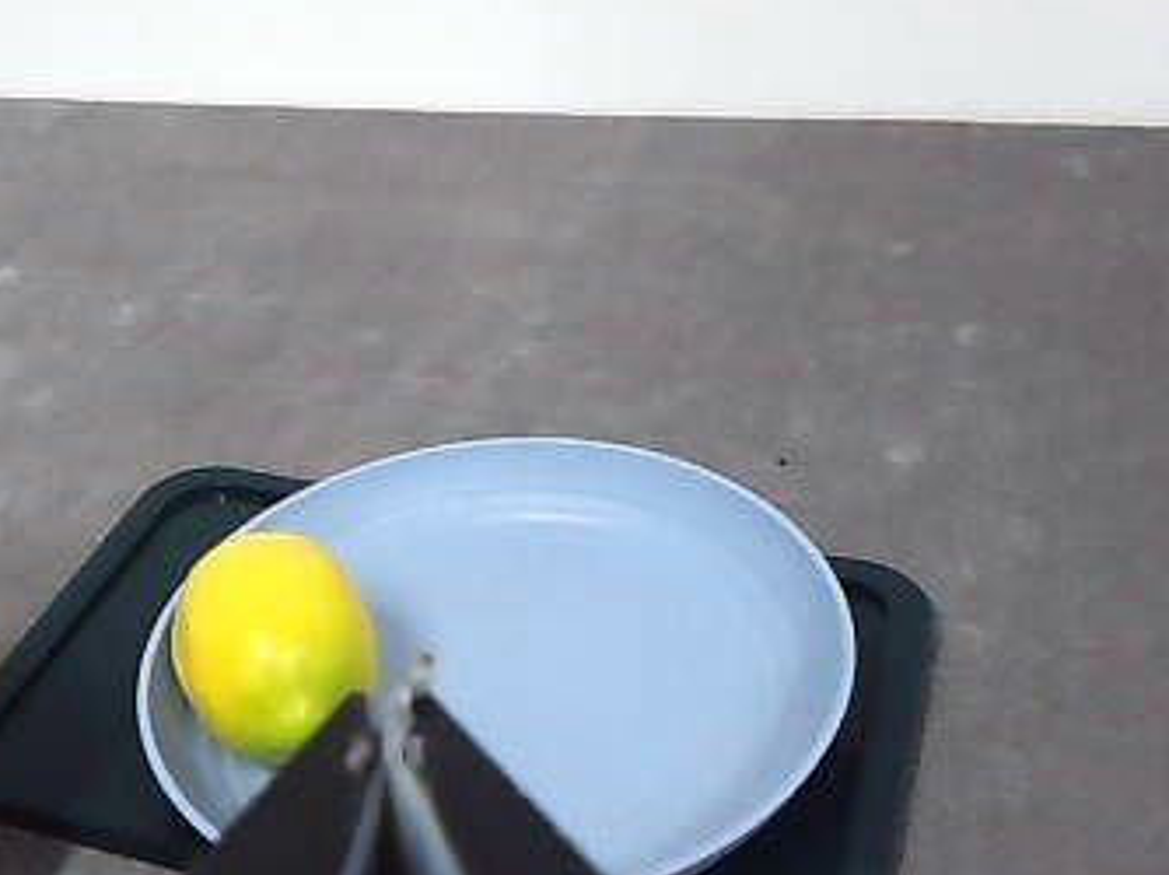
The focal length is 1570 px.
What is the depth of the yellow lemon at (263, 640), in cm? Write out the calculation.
True span ≈ 5.5 cm
Endpoints: (190, 705), (343, 571)
Apparent span = sqrt((343 - 190)^2 + (705 - 571)^2) = 203 px
Depth = focal length * true span / apparent span = 1570 * 5.5 / 203 = 42.5 cm
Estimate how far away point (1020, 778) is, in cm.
42.0
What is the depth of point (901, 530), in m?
0.511
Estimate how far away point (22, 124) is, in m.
0.890
